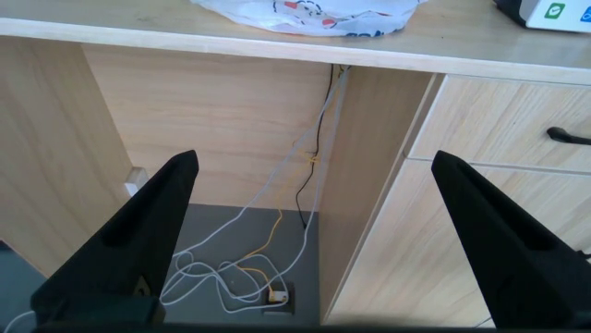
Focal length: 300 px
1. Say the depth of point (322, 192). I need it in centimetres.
Roughly 121.8 cm from the viewpoint.
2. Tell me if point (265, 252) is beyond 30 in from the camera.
Yep
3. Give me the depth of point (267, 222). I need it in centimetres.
The depth is 129.4 cm.
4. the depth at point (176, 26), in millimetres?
Its depth is about 279 mm.
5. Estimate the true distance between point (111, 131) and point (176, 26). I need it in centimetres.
Best guess: 90.5 cm.
